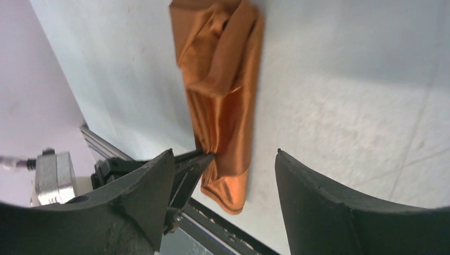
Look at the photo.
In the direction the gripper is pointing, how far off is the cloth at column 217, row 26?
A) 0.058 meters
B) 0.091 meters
B)
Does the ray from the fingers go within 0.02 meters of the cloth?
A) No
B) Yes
A)
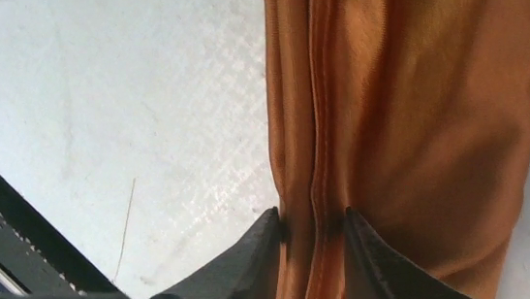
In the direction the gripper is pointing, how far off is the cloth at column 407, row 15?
0.027 meters.
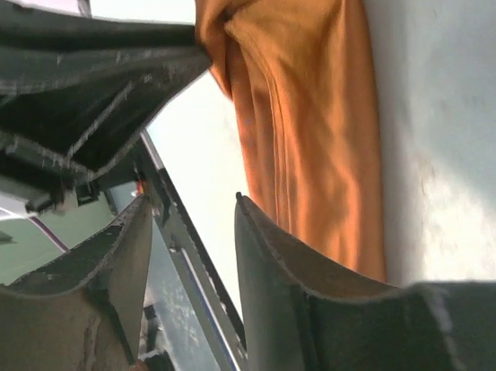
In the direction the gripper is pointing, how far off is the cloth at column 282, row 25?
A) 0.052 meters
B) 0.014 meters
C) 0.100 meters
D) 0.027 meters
A)
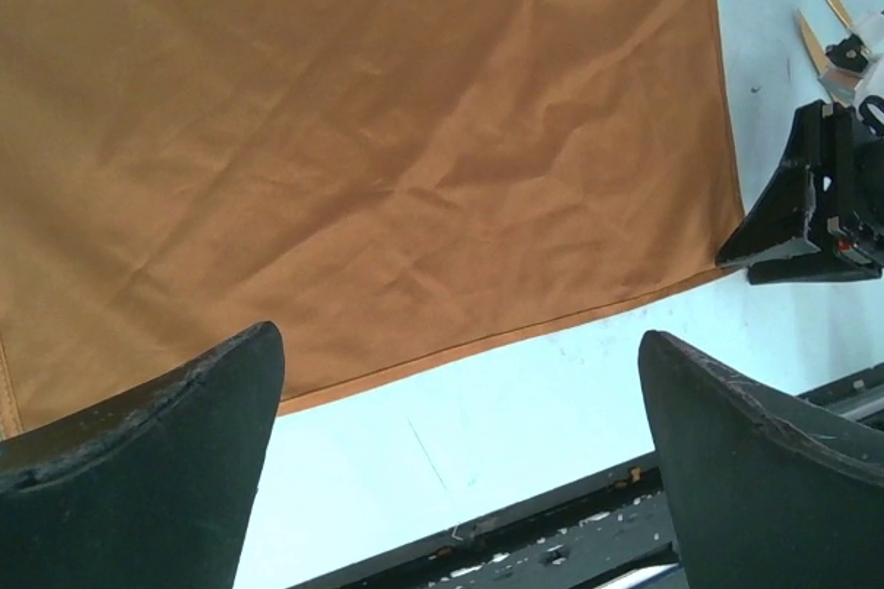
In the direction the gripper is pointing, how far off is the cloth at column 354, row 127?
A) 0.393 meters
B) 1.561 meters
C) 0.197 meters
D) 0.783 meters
C)
